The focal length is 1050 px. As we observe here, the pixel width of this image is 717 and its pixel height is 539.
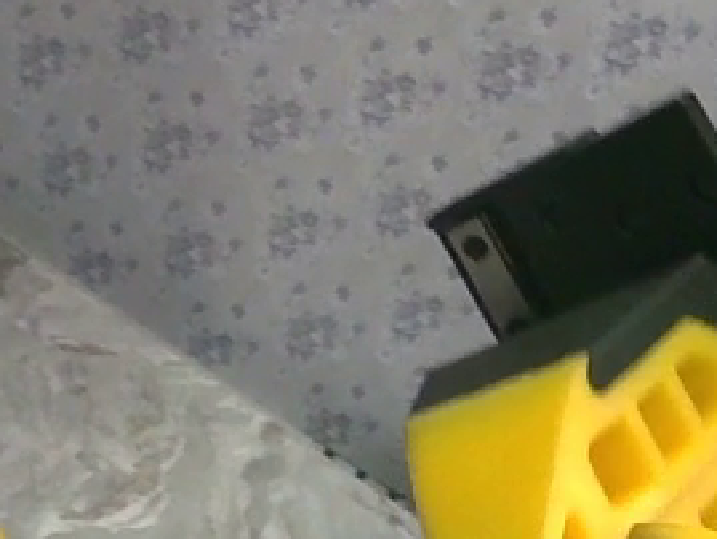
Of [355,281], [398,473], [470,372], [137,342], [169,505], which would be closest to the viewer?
[470,372]

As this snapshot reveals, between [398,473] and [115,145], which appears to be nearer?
[115,145]

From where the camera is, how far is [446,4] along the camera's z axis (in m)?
0.72

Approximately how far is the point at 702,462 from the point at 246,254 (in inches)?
26.38

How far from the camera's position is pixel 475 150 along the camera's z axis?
2.485ft

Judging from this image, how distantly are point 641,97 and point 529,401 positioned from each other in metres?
0.61

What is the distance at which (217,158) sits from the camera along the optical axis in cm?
78.8

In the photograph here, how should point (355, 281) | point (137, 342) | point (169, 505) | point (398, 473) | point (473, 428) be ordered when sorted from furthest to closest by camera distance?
point (398, 473) → point (355, 281) → point (137, 342) → point (169, 505) → point (473, 428)

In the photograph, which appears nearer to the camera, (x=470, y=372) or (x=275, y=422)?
(x=470, y=372)

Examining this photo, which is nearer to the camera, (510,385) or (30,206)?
(510,385)

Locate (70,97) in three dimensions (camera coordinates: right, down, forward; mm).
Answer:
(-221, -132, 785)

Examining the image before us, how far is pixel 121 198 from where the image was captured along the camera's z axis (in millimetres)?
814

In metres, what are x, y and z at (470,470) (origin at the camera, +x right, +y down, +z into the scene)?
(0.016, 0.029, 0.157)

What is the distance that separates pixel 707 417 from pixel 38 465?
510 millimetres

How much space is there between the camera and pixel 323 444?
873mm

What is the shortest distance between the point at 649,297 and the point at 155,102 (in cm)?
65.4

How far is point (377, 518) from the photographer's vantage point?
0.76 metres

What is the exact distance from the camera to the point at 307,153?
0.78 m

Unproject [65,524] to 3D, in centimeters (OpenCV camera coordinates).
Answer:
(-16.5, 14.2, 58.9)

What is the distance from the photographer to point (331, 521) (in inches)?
28.66

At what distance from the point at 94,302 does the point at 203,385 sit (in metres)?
0.10

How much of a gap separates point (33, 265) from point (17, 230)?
0.11 meters

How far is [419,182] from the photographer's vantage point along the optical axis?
77.4 centimetres
